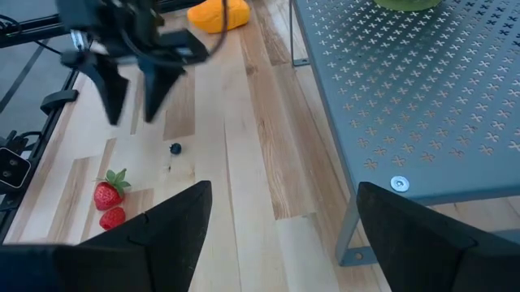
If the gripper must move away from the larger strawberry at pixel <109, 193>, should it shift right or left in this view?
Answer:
right
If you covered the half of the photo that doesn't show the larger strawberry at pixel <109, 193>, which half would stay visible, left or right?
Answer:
left
